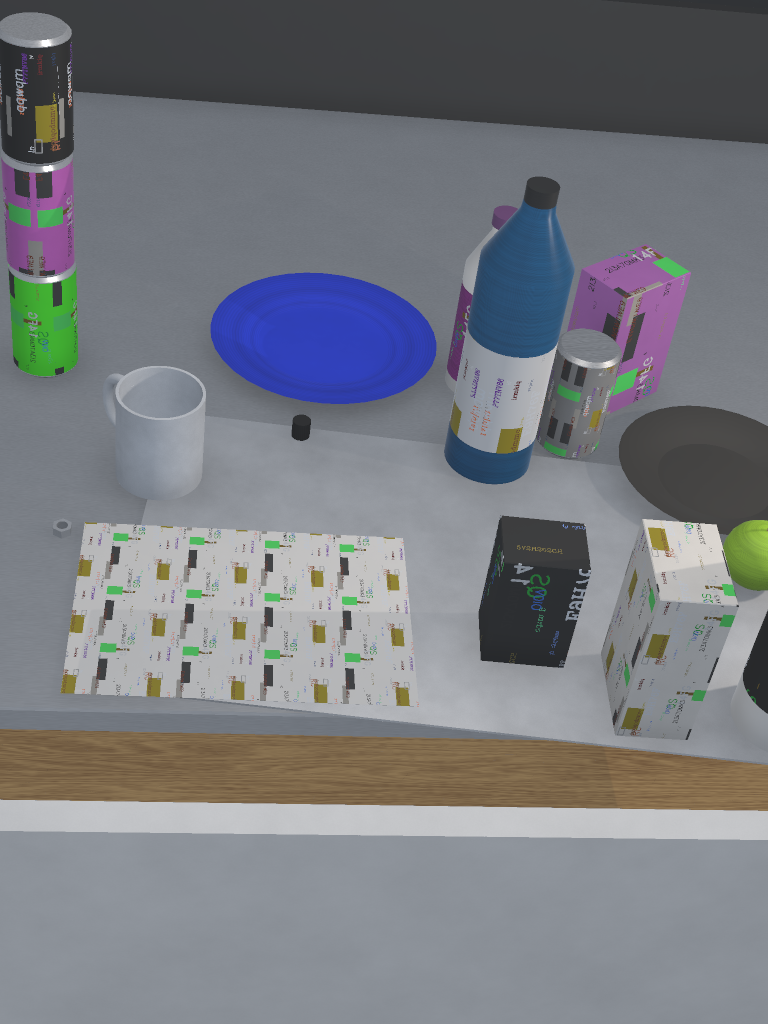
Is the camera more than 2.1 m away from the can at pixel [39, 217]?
no
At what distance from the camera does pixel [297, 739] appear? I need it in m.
Around 2.4 m.
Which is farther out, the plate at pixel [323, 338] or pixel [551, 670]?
Looks like the plate at pixel [323, 338].
